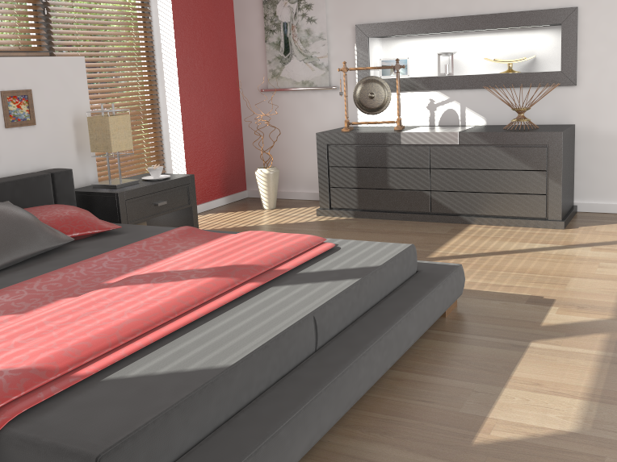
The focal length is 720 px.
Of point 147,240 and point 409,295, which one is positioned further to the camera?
point 147,240

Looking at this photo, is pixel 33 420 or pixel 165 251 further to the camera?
pixel 165 251

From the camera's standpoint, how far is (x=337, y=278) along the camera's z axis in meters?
2.57

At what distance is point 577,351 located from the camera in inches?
102

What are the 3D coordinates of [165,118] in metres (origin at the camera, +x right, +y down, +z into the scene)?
(-1.08, -0.85, 5.43)

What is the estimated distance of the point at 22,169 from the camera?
13.2 ft

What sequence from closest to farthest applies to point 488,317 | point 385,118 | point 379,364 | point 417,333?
1. point 379,364
2. point 417,333
3. point 488,317
4. point 385,118

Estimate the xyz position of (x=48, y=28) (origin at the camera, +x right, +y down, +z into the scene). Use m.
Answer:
(-1.63, -1.27, 4.49)

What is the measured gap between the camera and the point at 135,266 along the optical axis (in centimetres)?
279

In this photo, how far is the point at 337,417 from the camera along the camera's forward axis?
206 centimetres

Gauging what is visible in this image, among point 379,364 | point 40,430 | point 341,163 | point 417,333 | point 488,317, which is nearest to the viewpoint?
point 40,430

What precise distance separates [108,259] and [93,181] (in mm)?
1756

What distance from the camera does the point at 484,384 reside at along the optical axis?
7.79ft

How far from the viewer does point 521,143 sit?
4.44 metres

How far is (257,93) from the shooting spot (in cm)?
593

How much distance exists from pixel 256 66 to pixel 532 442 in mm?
4461

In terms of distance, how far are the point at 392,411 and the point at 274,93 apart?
4.03 metres

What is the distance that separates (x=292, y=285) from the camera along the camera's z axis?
252cm

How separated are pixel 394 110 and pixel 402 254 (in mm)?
2705

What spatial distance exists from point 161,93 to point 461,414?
3.92m

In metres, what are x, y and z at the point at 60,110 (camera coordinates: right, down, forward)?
(-1.46, -0.71, 4.22)

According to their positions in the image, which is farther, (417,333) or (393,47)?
(393,47)

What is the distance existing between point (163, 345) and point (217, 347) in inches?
6.4
